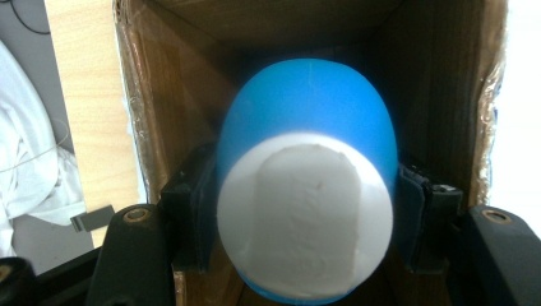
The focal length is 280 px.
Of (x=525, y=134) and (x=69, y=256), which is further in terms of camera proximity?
(x=69, y=256)

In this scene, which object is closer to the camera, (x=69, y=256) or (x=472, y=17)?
(x=472, y=17)

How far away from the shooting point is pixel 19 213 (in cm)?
106.6

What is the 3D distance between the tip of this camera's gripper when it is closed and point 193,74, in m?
0.057

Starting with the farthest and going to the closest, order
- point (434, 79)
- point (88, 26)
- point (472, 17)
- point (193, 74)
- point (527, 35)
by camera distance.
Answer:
point (88, 26)
point (527, 35)
point (193, 74)
point (434, 79)
point (472, 17)

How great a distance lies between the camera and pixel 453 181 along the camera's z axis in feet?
0.235

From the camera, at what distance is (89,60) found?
0.273m

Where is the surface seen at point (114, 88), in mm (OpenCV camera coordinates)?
(-154, -64, 272)

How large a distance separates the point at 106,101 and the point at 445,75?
29.2cm

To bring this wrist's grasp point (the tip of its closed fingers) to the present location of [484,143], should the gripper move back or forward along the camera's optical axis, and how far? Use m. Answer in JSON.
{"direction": "back", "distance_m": 0.043}

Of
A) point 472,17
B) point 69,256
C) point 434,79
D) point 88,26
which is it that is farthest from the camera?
point 69,256

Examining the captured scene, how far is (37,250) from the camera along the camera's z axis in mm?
1114

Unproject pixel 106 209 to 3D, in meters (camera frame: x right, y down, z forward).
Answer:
(-0.179, 0.063, 0.302)

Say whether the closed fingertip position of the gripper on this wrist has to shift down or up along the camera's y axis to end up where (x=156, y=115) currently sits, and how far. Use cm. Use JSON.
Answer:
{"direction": "up", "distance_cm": 1.8}

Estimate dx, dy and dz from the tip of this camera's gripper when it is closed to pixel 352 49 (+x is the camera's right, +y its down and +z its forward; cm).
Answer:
(5.2, -8.4, 9.4)

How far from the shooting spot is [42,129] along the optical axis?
0.984 metres

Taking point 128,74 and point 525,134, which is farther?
point 525,134

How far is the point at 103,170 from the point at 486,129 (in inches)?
12.70

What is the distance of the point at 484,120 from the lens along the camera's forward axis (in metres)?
0.068

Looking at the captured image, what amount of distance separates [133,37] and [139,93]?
1.5 centimetres

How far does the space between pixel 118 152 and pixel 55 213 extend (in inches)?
40.93

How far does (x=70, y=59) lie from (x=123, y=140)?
98 mm

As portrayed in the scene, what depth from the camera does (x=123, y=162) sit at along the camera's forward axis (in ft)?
0.937

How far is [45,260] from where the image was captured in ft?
3.656

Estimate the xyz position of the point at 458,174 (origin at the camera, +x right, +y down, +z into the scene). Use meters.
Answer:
(0.048, 0.005, 0.069)

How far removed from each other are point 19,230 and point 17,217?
0.055 meters

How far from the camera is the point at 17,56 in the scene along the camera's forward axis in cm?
99.0
